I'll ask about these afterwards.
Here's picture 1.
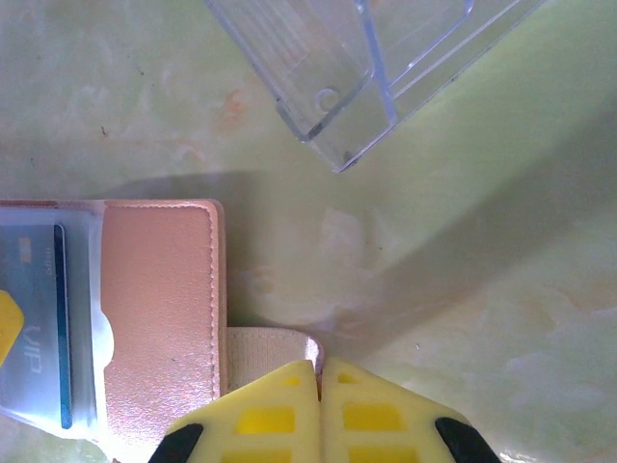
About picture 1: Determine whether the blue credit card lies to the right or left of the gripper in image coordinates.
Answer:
left
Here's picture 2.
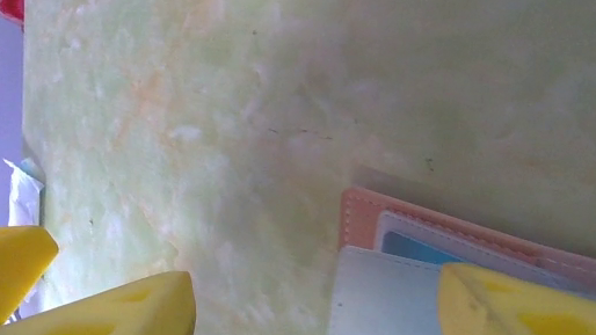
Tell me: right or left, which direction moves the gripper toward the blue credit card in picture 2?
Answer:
right
